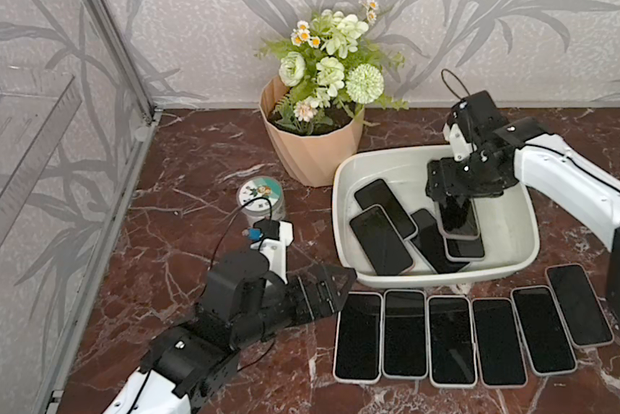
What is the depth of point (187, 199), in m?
1.070
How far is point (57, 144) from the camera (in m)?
0.747
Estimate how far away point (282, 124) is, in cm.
96.3
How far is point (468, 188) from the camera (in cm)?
84.5
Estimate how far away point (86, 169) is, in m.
1.044
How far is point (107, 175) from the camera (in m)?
1.115
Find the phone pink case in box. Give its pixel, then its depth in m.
(501, 364), 0.854 m
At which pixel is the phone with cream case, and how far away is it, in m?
(451, 329), 0.886 m
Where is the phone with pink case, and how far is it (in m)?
(359, 319), 0.901 m
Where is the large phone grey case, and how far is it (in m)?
(540, 322), 0.896 m
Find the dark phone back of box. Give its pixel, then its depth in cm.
(377, 193), 107.3 cm
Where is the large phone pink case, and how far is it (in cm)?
(385, 252), 96.6 cm
